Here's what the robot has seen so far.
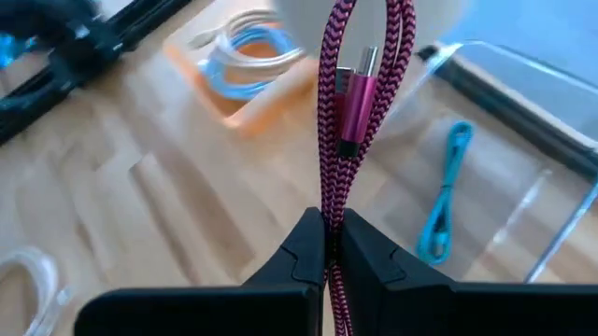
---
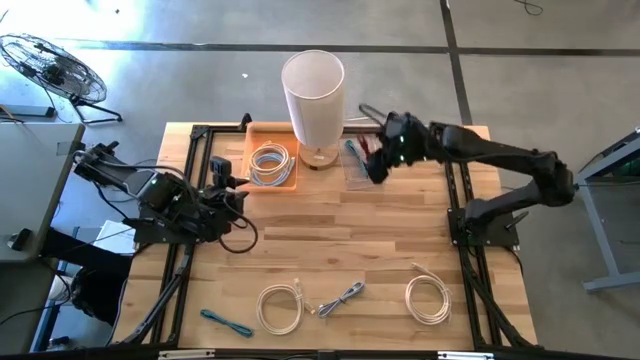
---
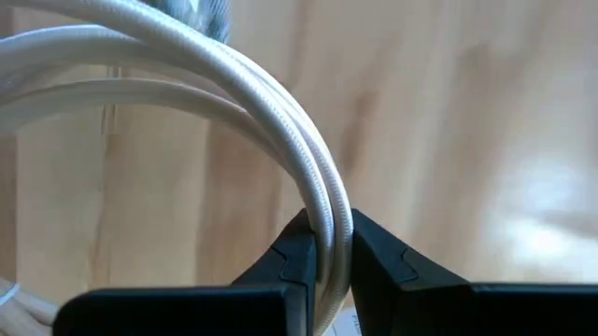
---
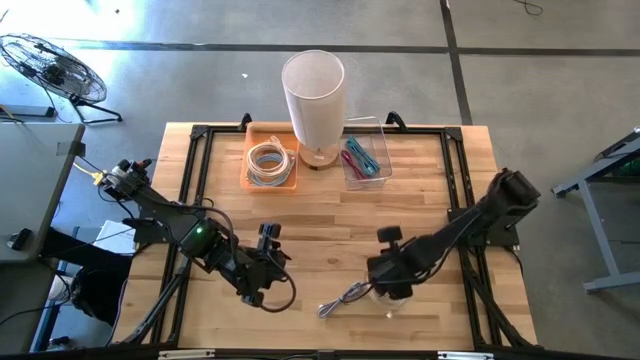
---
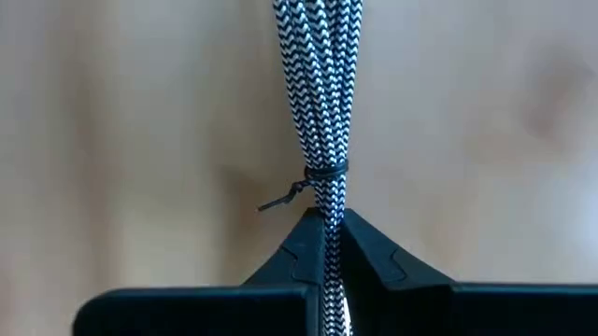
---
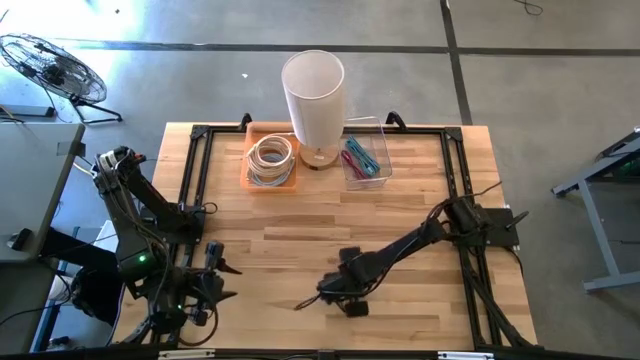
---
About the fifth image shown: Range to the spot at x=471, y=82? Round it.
11 cm from the camera.
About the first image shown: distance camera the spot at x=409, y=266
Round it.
It's about 6 cm away.
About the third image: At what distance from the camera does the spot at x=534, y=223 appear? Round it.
Looks like 22 cm.
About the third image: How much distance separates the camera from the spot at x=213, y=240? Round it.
Estimated at 17 cm.
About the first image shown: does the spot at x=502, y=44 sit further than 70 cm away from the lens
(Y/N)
N
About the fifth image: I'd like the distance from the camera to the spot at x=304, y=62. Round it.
The camera is 9 cm from the spot at x=304, y=62.
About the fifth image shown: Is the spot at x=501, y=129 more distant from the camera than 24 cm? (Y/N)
N
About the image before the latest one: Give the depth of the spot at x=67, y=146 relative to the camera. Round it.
The depth is 11 cm.
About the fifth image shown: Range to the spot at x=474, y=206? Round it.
Maybe 12 cm.
